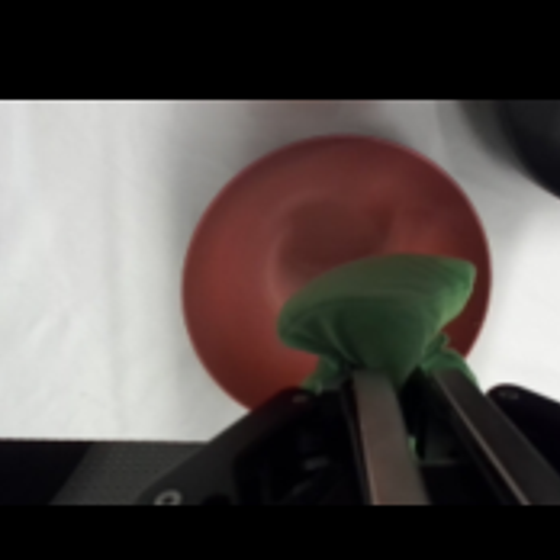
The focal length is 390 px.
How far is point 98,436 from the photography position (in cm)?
30.9

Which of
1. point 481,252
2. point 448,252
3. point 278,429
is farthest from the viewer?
point 448,252

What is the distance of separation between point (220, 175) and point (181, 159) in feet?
0.083

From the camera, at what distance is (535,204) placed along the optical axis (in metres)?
0.270

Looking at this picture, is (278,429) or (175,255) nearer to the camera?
(278,429)

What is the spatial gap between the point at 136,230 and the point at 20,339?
0.118 metres

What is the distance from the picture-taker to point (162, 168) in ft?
0.842

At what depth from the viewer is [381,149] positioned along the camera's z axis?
203 mm

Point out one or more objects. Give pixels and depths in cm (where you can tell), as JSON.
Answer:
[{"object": "pink bowl", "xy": [268, 265], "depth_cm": 27.0}, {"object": "green triangle", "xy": [378, 313]}]

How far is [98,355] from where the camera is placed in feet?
0.951

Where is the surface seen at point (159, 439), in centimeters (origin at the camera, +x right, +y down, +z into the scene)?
(-9.7, 12.9, 31.2)

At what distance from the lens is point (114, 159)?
0.254 metres

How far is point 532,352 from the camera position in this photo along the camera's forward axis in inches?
11.90

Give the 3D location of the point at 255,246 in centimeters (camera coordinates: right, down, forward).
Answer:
(-1.6, -2.2, 26.3)

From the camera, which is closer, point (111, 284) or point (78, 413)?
point (111, 284)

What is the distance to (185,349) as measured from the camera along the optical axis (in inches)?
11.46

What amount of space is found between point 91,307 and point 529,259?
0.318 meters

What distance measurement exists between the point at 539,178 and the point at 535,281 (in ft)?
0.380
